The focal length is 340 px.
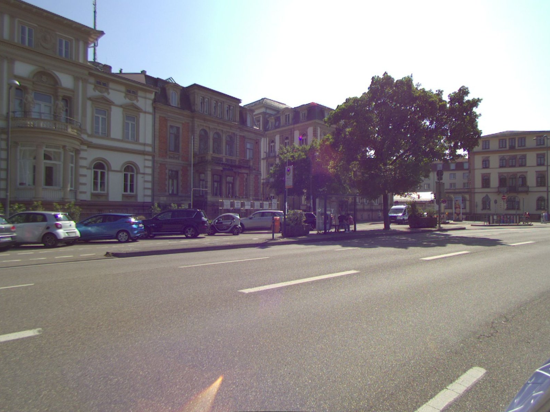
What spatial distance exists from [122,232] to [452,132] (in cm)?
1958

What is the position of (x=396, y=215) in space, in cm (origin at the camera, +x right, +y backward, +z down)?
(1504, -4238, 107)

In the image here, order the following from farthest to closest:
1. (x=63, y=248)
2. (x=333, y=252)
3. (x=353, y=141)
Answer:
1. (x=353, y=141)
2. (x=63, y=248)
3. (x=333, y=252)

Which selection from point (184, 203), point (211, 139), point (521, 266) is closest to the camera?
point (521, 266)

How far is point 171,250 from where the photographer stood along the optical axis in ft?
40.0

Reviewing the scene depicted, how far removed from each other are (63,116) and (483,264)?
28.1 meters

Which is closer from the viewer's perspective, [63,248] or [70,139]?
[63,248]

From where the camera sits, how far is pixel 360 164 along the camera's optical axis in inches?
997

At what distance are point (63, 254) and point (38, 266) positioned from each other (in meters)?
2.68

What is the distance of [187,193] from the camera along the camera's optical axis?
33.7m

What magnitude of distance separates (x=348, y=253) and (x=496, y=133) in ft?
231

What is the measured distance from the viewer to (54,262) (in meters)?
9.91

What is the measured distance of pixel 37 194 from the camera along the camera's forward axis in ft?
71.8

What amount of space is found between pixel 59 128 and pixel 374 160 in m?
21.4

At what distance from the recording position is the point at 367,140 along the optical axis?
77.8ft

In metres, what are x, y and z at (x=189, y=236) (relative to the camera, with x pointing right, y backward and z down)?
(-4.98, -19.86, 1.72)

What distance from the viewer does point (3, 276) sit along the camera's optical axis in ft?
25.0

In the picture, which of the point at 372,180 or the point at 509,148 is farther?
the point at 509,148

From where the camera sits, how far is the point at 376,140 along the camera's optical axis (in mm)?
23761

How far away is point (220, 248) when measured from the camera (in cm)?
1347

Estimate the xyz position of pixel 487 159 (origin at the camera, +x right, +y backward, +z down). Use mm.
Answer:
(42068, -67714, -8908)

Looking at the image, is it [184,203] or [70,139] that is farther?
[184,203]

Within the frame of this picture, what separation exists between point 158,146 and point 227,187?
894 centimetres
